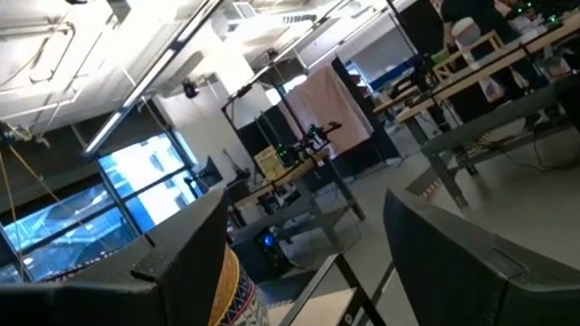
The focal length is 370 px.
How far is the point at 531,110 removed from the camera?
7.605ft

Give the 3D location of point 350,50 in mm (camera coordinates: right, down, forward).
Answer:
(920, -1709, 5621)

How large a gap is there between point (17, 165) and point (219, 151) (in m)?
2.553

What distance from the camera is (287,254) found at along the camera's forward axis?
4.527 meters

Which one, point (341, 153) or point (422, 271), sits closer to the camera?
point (422, 271)

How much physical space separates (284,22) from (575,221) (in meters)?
4.461

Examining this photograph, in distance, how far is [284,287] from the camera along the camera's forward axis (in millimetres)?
3755

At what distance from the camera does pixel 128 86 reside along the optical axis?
4928 mm

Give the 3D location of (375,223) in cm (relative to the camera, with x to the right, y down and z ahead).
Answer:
(84.8, 59.7, 375.5)

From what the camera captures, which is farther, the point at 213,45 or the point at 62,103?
the point at 213,45

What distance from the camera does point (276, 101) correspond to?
5523 millimetres

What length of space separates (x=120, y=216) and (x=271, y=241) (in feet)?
7.057

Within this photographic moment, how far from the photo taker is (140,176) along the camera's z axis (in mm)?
5226

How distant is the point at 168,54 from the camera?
4.074 metres

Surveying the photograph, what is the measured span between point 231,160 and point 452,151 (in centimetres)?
318.2

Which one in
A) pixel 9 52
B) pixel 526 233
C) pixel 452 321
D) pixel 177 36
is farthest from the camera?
pixel 177 36

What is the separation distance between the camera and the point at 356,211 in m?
4.382

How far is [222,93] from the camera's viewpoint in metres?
5.431

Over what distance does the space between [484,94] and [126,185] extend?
4.478 metres

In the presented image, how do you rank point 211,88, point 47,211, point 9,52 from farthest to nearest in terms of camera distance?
point 211,88, point 47,211, point 9,52

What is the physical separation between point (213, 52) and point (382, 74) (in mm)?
2497

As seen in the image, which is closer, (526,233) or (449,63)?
(526,233)

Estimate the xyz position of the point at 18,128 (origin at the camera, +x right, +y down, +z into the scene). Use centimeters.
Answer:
(-328.4, -41.4, 436.7)
